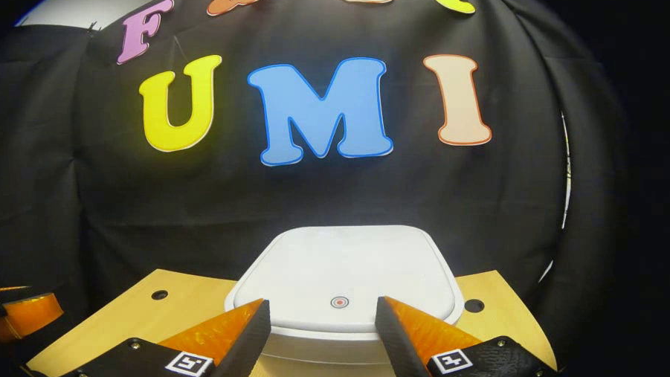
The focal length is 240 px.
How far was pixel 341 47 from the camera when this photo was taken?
20.15 inches

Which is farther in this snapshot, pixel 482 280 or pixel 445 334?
pixel 482 280

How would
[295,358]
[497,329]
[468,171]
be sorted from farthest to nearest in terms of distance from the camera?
1. [468,171]
2. [497,329]
3. [295,358]

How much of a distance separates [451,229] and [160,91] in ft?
3.080

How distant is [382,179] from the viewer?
58.3cm

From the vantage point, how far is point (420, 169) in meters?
0.577

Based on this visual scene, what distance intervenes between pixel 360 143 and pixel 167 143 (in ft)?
1.674

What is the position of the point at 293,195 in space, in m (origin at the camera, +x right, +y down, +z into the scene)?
(-0.105, 0.021, 0.592)

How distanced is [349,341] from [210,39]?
79.0 cm

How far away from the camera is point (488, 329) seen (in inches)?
13.42

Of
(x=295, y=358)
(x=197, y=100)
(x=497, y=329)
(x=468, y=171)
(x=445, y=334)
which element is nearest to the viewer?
(x=445, y=334)

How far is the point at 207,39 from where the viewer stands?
477 millimetres

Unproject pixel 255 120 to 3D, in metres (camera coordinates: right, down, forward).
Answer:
(-0.195, -0.193, 0.544)

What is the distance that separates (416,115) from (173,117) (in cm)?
63.5

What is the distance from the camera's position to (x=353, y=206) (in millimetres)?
597

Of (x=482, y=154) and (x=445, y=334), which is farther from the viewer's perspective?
(x=482, y=154)

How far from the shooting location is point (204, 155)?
0.550 meters

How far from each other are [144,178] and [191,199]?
7.58 inches

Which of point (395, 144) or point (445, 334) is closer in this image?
point (445, 334)

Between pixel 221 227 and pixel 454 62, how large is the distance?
2.754ft

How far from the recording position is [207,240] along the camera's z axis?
1.999 feet

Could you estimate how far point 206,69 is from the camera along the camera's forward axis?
49.3cm

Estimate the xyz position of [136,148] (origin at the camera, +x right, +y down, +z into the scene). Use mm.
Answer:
(-597, -152, 521)
